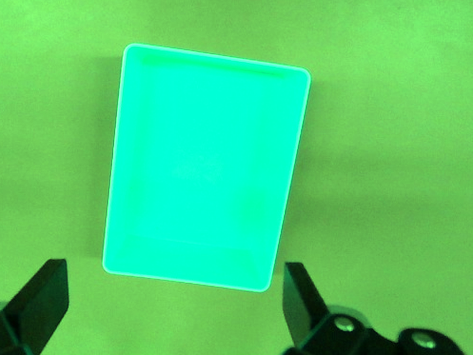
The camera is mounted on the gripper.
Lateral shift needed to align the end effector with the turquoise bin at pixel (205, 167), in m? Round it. 0.02 m to the right
